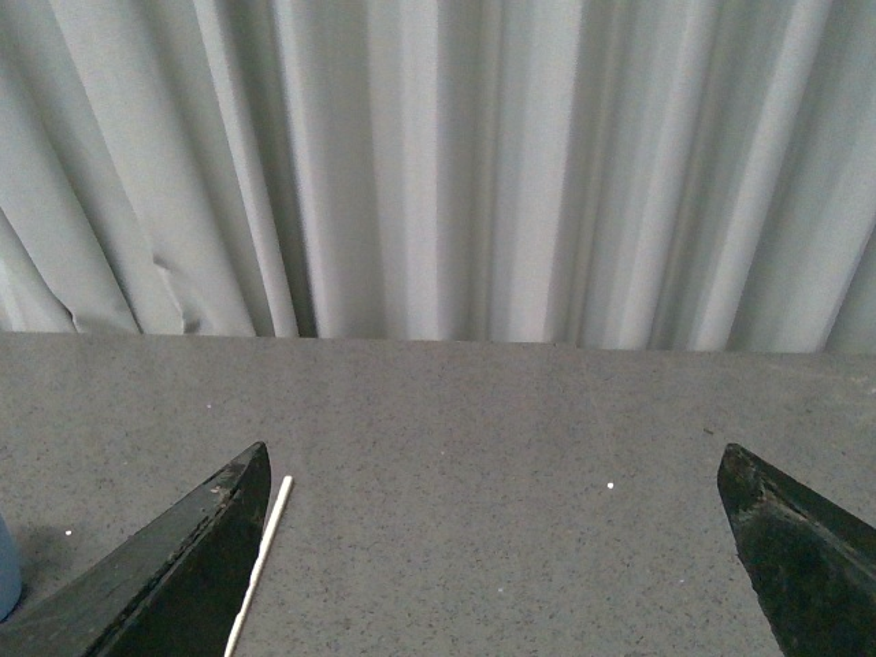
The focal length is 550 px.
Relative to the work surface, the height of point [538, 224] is 0.148 m.
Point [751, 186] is 0.197 m above the work surface.
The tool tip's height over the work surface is 0.287 m.
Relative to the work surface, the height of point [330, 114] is 0.267 m.
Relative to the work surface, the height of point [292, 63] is 0.318 m.
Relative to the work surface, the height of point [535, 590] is 0.000 m.
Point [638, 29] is 0.346 m above the work surface.
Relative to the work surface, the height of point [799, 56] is 0.323 m.
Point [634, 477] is 0.000 m above the work surface.
